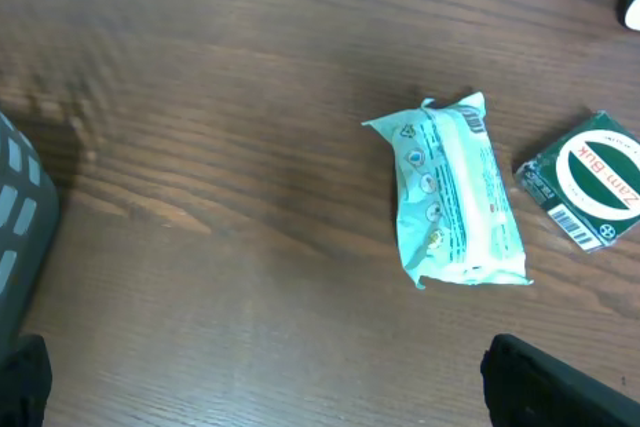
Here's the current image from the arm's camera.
Laterally, the pale green packet at column 460, row 245 lies away from the gripper tips by one hundred nine millimetres right.
In the gripper's forward direction, the gap from the tips to the small green box at column 595, row 179 measures one hundred seventy millimetres.
The sideways correction needed to align the end effector with the small green box at column 595, row 179 is one hundred ninety-five millimetres right.
The forward offset of the pale green packet at column 460, row 245 from the gripper's fingertips along the gripper's pointing direction is one hundred forty-two millimetres.
